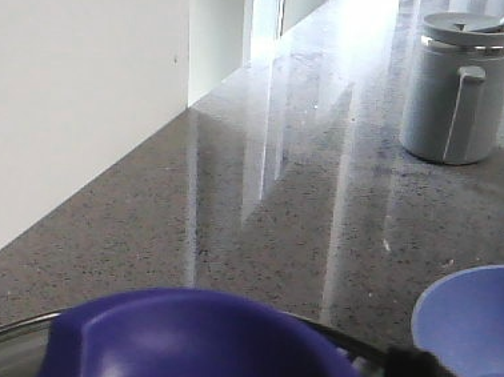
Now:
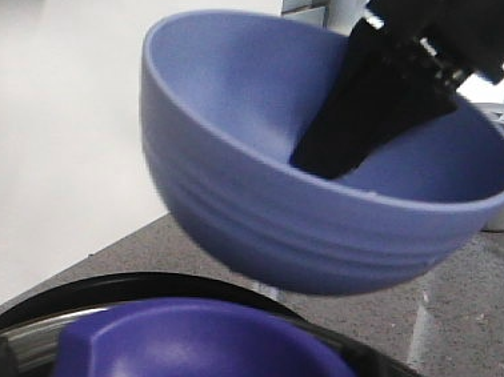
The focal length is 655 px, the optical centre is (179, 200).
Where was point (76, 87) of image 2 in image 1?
out of view
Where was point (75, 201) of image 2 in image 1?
out of view
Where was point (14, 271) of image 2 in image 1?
out of view
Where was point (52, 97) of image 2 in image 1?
out of view
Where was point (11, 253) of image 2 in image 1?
out of view
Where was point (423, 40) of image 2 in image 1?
out of view
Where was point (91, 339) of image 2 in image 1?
on the gripper
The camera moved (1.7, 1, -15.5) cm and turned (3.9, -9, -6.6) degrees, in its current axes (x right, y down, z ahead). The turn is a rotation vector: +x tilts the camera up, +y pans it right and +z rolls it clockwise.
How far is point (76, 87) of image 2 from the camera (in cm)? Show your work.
Same point in image 1: out of view, so can't triangulate
Depth by eye ≈ 55.2 cm
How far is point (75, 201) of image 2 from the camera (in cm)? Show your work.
Same point in image 1: out of view, so can't triangulate
Depth by eye ≈ 59.4 cm
